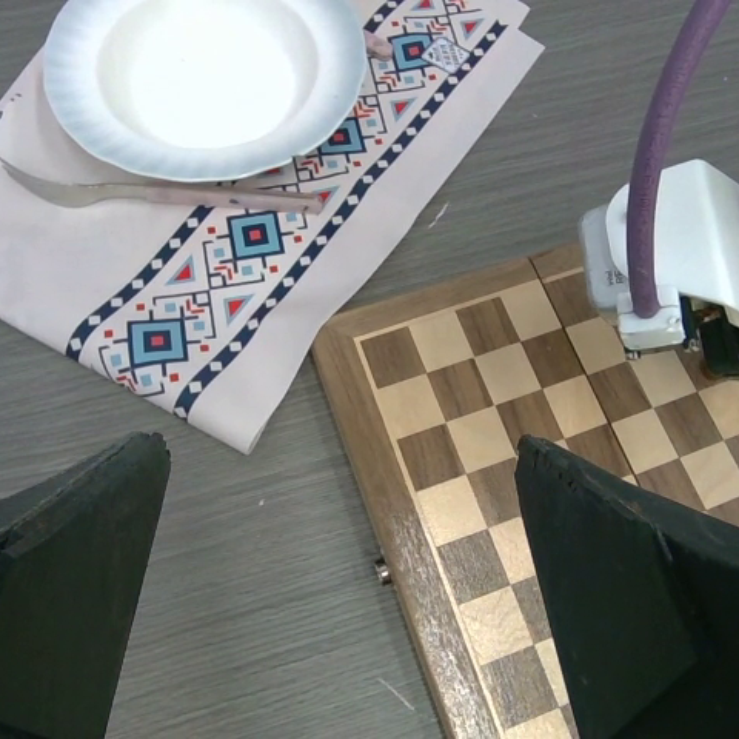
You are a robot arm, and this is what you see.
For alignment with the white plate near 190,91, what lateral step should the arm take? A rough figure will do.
11 centimetres to the left
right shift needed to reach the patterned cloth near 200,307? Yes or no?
no
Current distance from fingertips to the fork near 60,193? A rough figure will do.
33 centimetres
